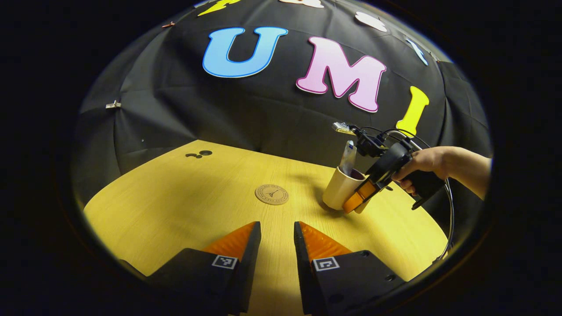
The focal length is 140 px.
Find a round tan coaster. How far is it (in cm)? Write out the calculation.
Position in the image: (271, 194)
Edge pixels: (254, 194), (288, 194)
Size in pixels = 288 − 254 = 34 px
Actual size ≈ 9.2 cm
Distance = focal length × actual size ÷ size in pixels = 140 × 9.2 ÷ 34 = 37.9 cm
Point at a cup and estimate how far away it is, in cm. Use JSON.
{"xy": [339, 193], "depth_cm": 30.4}
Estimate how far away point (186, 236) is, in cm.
16.7
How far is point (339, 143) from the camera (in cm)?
57.4
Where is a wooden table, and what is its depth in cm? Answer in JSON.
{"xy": [175, 206], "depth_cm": 22.0}
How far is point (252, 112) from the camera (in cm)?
51.9
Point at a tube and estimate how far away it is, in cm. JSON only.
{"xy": [349, 157], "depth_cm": 30.8}
